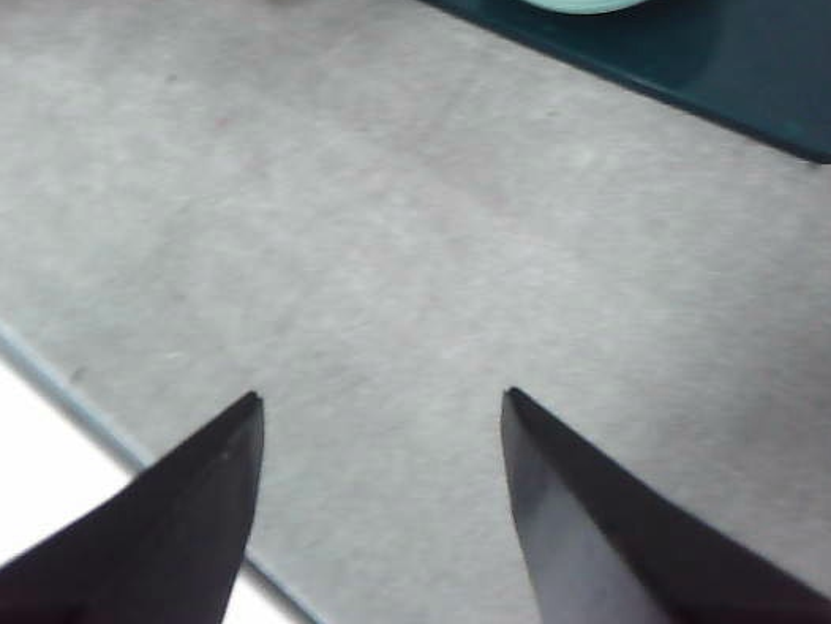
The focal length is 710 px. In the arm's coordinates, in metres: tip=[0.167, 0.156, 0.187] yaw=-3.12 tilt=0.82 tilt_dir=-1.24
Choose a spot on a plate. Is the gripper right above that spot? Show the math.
Plate: at (763, 40)
Going straight down, the gripper lands at: (515, 486)
Error right in the image ≈ 0.116 m
Error up in the image ≈ 0.174 m
Image right, in the arm's axes = (cos(yaw), sin(yaw)) = (cos(-3.12), sin(-3.12)) = (-1.000, -0.022)
Image up, in the arm's axes = (-sin(yaw), cos(yaw)) = (0.022, -1.000)
Move = error right · image right + error up · image up = 0.116 · (-1.000, -0.022) + 0.174 · (0.022, -1.000) = (-0.112, -0.177) m
Goal = tip + move = (0.167, 0.156) + (-0.112, -0.177) = (0.055, -0.021) m
Length of the move = √((-0.112)² + (-0.177)²) = 0.209 m
Lined up (within 0.02 m)? 0.209 ≥ 0.02, so no
